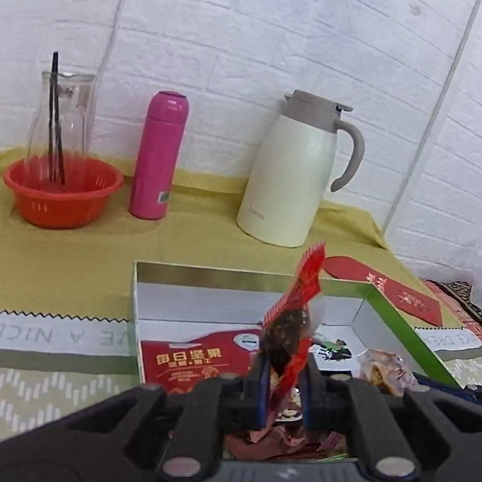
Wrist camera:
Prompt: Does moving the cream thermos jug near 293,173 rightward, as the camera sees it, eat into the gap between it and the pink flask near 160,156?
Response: no

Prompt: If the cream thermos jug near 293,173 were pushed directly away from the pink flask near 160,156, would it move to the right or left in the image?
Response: right

